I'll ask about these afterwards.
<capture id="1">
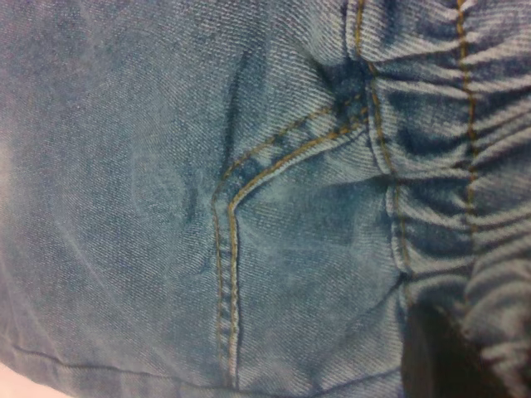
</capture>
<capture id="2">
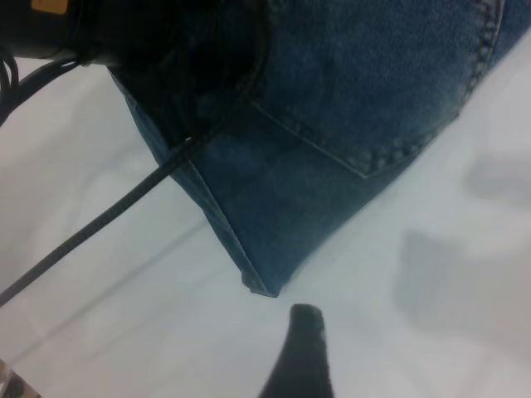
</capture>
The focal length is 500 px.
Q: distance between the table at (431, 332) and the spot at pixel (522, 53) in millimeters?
roughly 166 millimeters
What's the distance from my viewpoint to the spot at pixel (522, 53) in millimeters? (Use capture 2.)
roughly 281 millimeters
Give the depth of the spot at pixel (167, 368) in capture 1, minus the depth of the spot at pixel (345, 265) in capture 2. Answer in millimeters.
-109 millimeters
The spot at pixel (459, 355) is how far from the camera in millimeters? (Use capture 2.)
roughly 295 millimeters
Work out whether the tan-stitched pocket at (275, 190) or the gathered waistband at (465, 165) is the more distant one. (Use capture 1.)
the tan-stitched pocket
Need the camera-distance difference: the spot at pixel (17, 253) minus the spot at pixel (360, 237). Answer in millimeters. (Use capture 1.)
roughly 125 millimeters
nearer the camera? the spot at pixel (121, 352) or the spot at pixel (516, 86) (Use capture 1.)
the spot at pixel (516, 86)
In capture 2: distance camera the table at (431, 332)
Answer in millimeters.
roughly 300 millimeters
